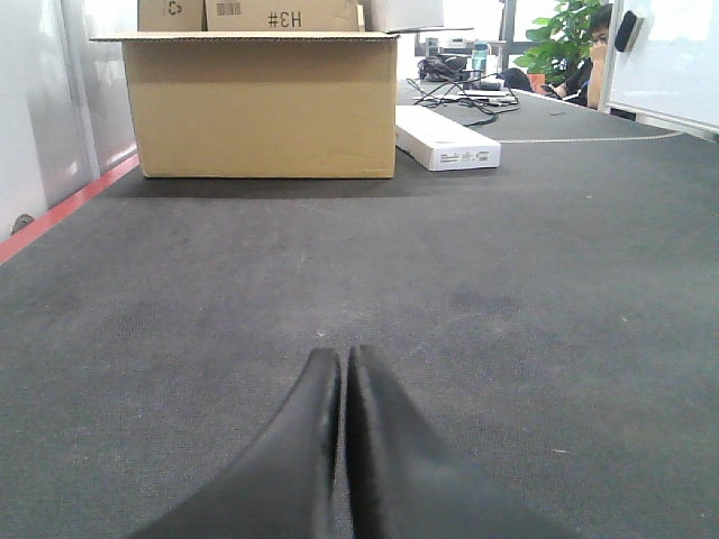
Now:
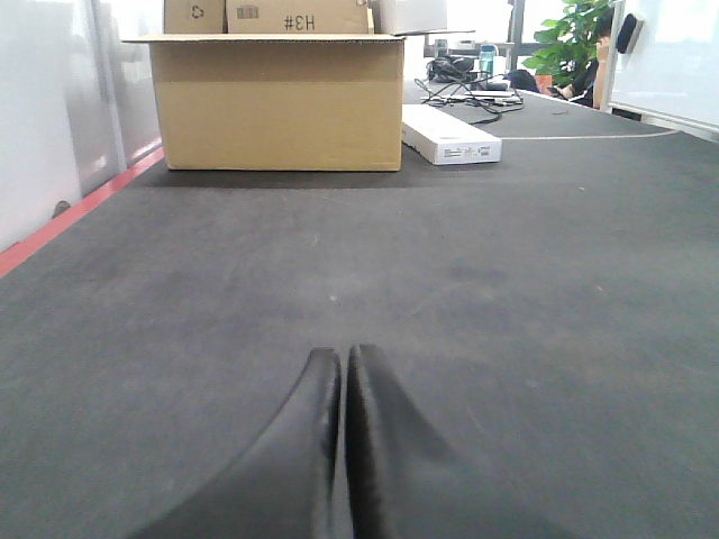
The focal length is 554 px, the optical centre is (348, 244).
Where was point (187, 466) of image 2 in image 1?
out of view
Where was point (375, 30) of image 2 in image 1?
[366, 28]
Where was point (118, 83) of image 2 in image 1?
[91, 84]
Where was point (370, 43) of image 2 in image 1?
[360, 41]
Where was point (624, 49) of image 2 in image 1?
[623, 48]
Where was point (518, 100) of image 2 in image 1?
[513, 100]
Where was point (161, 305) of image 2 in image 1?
[121, 346]
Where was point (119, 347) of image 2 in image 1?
[67, 403]
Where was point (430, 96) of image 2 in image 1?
[423, 96]
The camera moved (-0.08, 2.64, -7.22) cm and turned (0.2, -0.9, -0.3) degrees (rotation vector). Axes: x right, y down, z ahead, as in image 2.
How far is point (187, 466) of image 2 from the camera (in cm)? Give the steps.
In image 1: out of view, so can't triangulate
Depth ≈ 34.9 cm
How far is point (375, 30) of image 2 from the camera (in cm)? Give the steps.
In image 1: (366, 28)
Lens distortion: small
With the camera's turn undone = (366, 28) rotated by (-0.2, 0.9, 0.3) degrees = (376, 30)
Shift in x = 376 - 375 = 1 px, too small to triangulate
Depth ≈ 106.4 cm
